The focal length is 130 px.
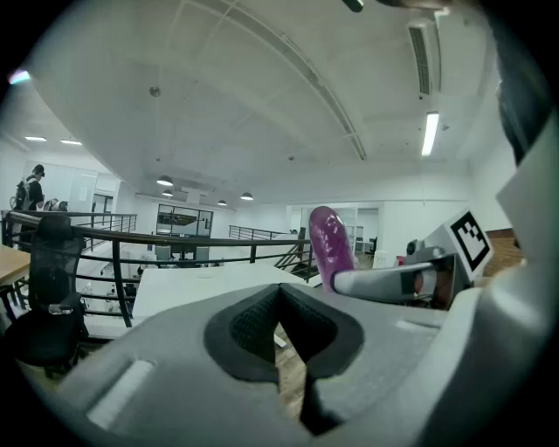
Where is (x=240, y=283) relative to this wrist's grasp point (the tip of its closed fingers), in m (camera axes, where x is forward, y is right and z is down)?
(0.839, -0.309, 0.434)

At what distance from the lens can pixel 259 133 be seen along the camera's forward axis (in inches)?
124.28

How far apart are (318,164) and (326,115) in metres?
2.22

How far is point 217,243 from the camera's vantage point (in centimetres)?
127.9

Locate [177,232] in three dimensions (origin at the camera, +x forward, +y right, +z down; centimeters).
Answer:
(648.4, -584.5, 68.0)

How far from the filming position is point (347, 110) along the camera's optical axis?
187.0cm

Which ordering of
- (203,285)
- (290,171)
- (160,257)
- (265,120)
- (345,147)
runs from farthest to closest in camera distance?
1. (160,257)
2. (290,171)
3. (345,147)
4. (265,120)
5. (203,285)

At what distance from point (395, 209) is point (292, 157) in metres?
3.10

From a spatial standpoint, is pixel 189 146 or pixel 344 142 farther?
pixel 189 146

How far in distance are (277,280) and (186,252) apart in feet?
30.42

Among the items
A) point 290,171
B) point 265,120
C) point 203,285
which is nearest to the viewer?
point 203,285

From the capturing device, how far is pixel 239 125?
9.373 ft

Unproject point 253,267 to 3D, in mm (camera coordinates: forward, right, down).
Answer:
(1347, -273, 499)

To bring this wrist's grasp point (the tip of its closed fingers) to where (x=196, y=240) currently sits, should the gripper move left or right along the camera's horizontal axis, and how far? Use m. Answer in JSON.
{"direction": "left", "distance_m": 0.799}

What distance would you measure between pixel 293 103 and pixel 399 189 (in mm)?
3454

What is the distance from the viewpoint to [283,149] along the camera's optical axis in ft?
12.67

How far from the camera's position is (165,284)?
65.6 cm

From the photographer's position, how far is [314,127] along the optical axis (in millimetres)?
2697

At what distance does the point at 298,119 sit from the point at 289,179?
2.93 meters

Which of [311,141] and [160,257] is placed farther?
[160,257]

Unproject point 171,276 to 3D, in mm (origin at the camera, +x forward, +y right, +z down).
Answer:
(781, -805, 416)

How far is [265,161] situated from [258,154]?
1.669 ft

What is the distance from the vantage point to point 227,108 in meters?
2.30

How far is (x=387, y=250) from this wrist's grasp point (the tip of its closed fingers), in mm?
4088

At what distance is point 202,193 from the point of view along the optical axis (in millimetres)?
6428

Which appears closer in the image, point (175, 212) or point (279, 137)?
point (279, 137)

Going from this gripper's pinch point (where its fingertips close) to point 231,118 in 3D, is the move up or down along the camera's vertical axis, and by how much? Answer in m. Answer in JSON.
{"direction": "up", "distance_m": 2.541}
